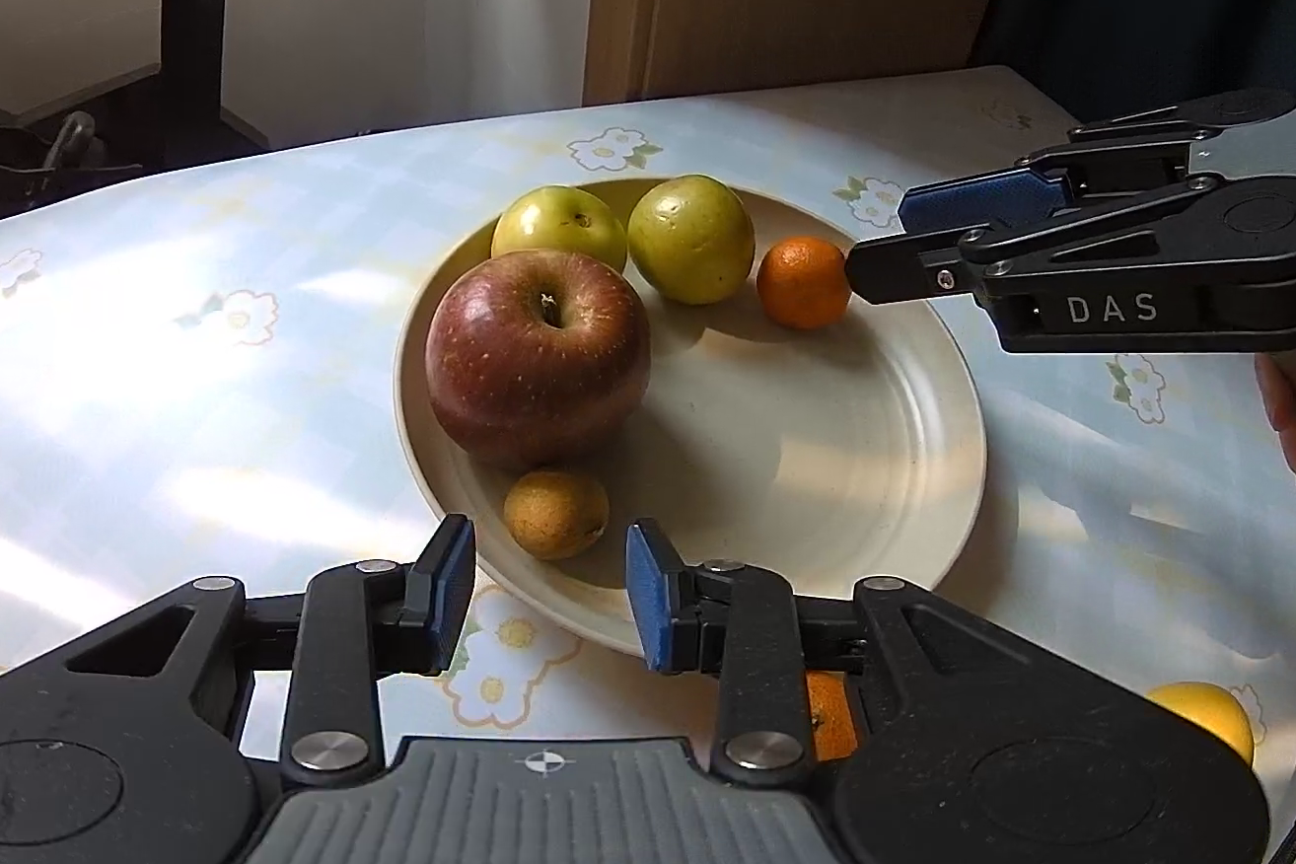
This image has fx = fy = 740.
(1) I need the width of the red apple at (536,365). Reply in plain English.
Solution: The real width of the red apple at (536,365) is roughly 6.2 cm.
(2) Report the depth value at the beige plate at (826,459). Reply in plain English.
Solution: The beige plate at (826,459) has a depth from the camera of 23.8 cm.
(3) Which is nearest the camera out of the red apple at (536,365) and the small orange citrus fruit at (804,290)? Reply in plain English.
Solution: In the depth comparison of the red apple at (536,365) and the small orange citrus fruit at (804,290), the closer one is the red apple.
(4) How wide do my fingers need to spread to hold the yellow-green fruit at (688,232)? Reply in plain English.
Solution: The real-world width of the yellow-green fruit at (688,232) is close to 4.6 cm.
